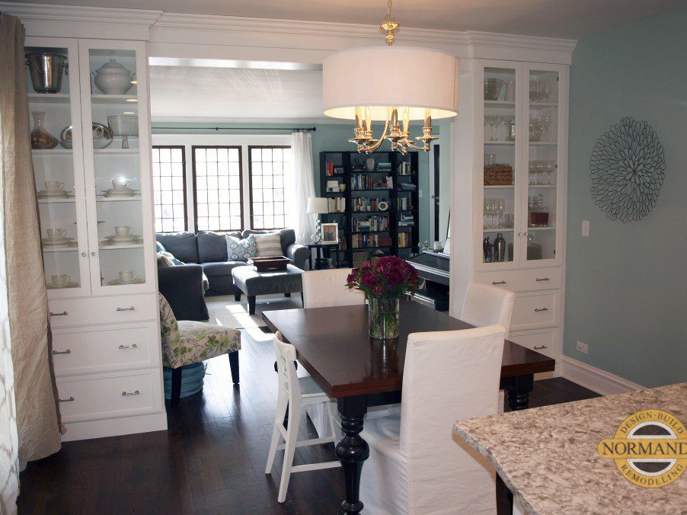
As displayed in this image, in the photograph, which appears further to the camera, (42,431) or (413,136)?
(413,136)

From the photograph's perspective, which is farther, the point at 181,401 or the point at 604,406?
the point at 181,401

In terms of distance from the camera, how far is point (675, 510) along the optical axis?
1.15 metres

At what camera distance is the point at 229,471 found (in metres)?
3.15

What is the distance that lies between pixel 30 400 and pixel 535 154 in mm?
3676

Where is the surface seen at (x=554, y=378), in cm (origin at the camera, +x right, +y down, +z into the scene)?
(162, 93, 453)

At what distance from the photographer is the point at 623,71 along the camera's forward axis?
388cm

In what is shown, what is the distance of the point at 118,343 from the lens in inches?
143

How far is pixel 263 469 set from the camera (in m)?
3.15

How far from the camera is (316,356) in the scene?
8.50 ft

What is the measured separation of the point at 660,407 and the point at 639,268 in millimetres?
2441

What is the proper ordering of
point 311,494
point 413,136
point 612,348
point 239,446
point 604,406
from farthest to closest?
point 413,136
point 612,348
point 239,446
point 311,494
point 604,406

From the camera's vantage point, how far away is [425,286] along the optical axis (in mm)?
5697

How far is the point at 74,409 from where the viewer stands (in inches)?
141

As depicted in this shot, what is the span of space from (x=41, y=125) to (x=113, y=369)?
4.96 feet

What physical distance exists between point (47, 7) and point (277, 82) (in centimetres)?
301

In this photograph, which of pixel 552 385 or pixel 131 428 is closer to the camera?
pixel 131 428

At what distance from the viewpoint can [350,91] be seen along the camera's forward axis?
2.31m

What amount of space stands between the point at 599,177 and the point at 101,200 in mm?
3315

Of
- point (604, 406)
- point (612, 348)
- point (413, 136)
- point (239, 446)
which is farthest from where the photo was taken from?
point (413, 136)

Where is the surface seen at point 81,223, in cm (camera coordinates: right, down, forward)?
(-157, -20, 358)

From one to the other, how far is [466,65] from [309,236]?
5428mm

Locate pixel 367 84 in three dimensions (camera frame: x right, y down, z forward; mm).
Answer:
(93, -667, 2263)
